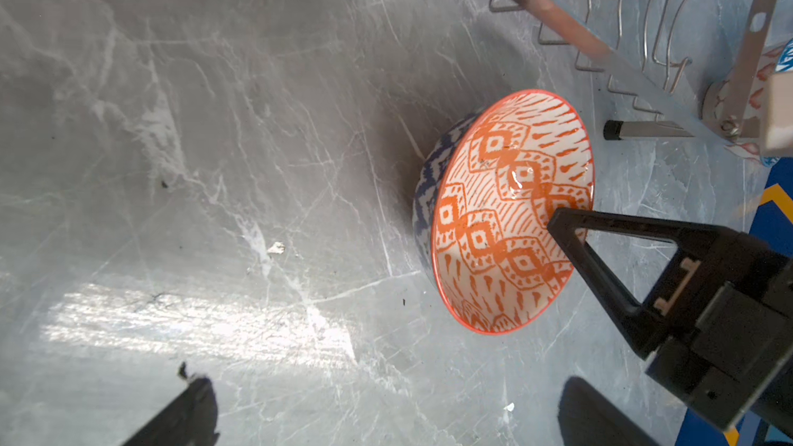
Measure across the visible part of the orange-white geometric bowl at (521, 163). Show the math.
Physical size ~ 11.5 cm
Opposite edges: (474, 330), (547, 92)
Apparent size = sqrt((547 - 474)**2 + (330 - 92)**2) = 249 px
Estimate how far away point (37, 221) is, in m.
0.13
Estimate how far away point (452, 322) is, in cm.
24.7
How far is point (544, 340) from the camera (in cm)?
31.0
